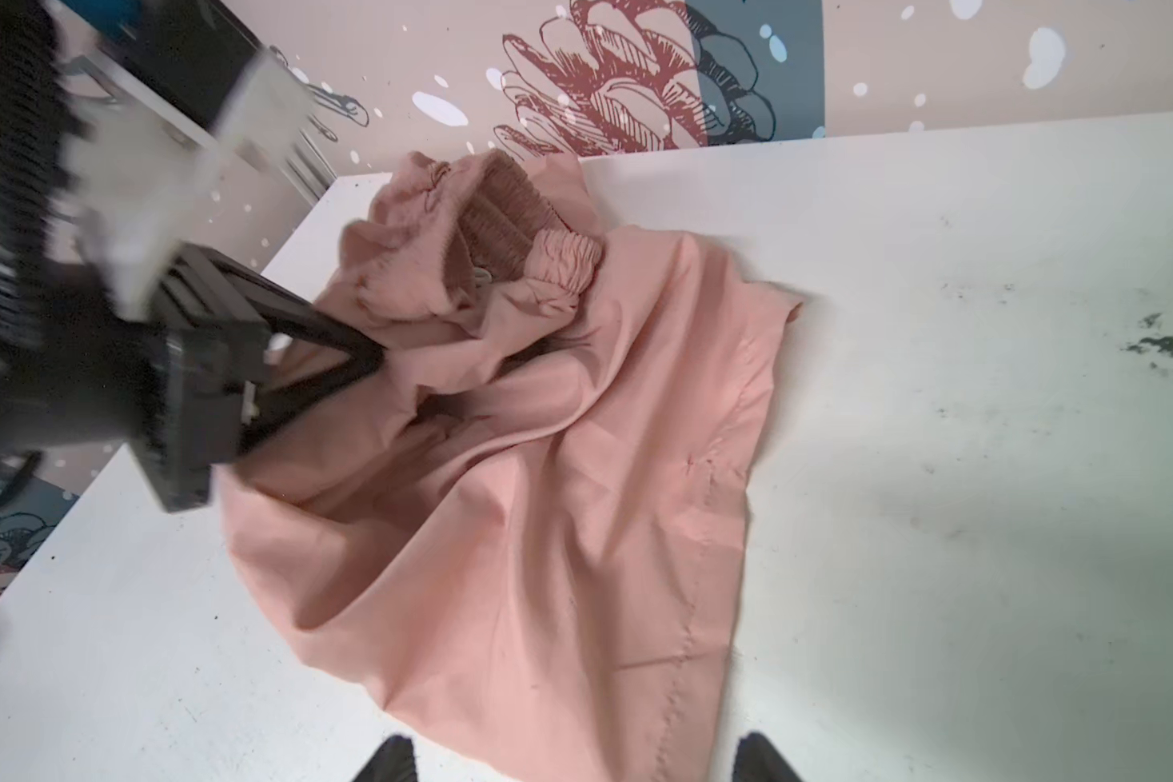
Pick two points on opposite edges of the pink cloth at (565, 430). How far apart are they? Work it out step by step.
Real size ≈ 26.8 cm
Edges: (415, 730), (666, 232)
Apparent size = √((666 − 415)² + (730 − 232)²) = 558 px
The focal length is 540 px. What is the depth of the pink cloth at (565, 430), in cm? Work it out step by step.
Distance = focal length × real size / apparent size = 540 × 26.8 / 558 = 25.9 cm
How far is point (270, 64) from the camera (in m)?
0.17
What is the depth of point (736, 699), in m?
0.22
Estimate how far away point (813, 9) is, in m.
0.33
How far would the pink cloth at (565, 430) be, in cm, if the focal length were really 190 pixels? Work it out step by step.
Distance = focal length × real size / apparent size = 190 × 26.8 / 558 = 9.1 cm
